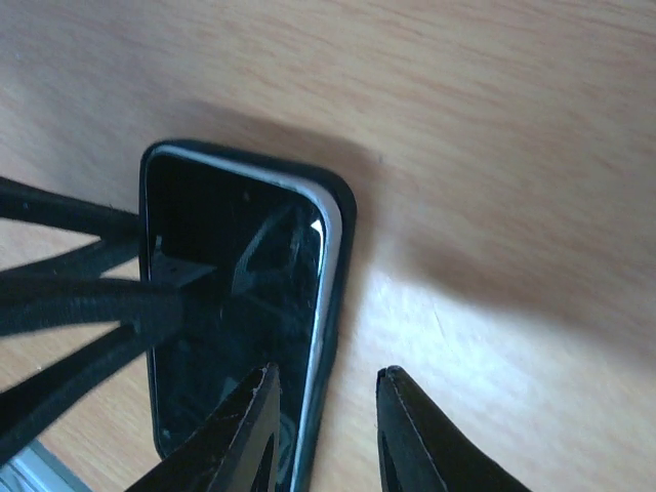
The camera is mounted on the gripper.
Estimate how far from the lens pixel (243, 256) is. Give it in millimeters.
127 mm
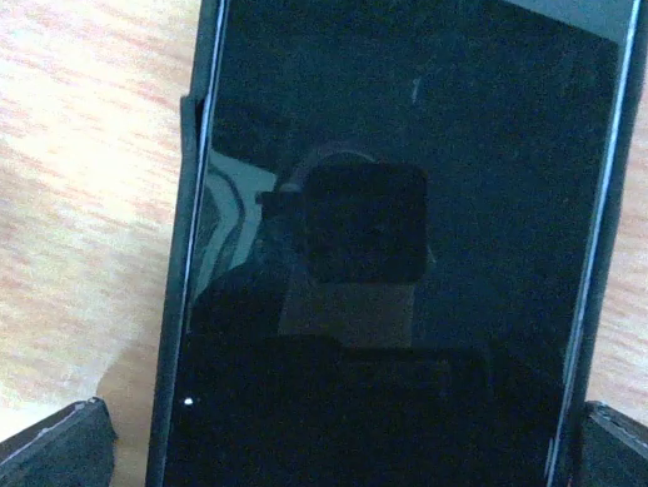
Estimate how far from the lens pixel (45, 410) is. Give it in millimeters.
97 mm
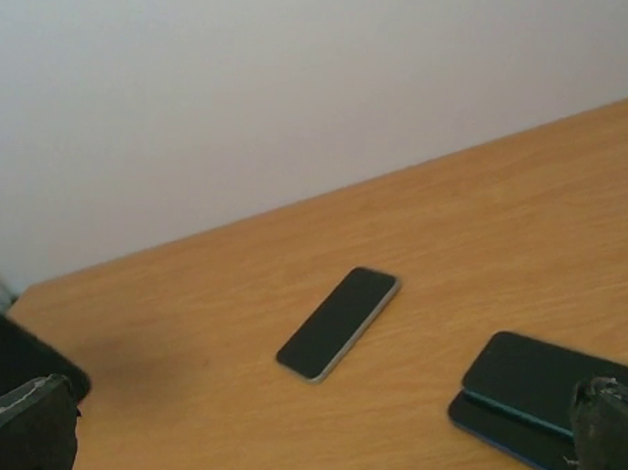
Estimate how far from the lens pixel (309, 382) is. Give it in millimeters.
528 mm
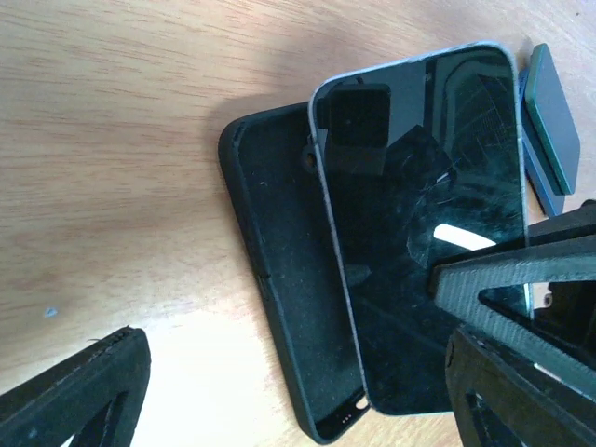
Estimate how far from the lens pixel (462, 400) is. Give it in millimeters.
85 mm
